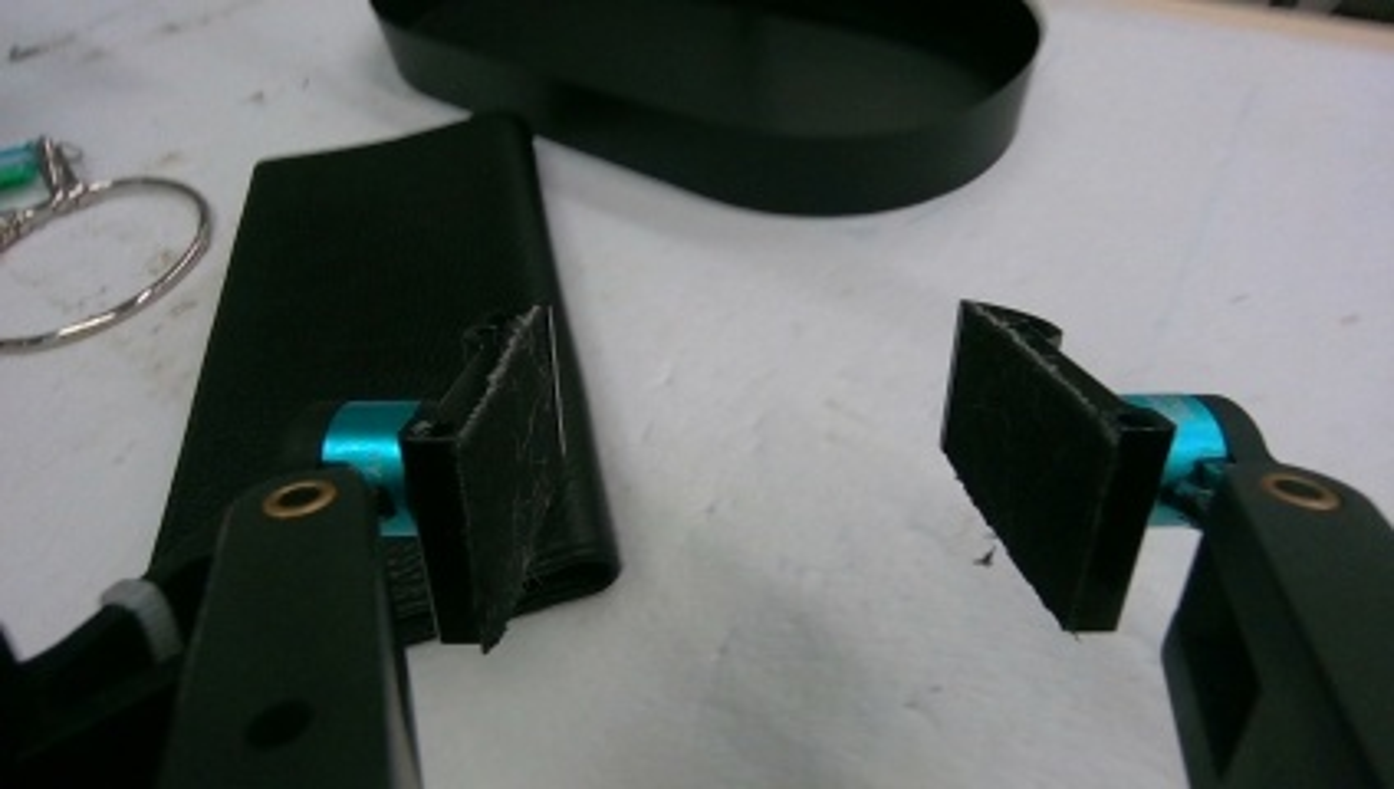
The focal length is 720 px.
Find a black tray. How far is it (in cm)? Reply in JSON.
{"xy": [826, 106], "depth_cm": 28.0}
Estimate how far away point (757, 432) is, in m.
0.18
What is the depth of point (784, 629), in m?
0.15
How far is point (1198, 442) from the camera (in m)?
0.08
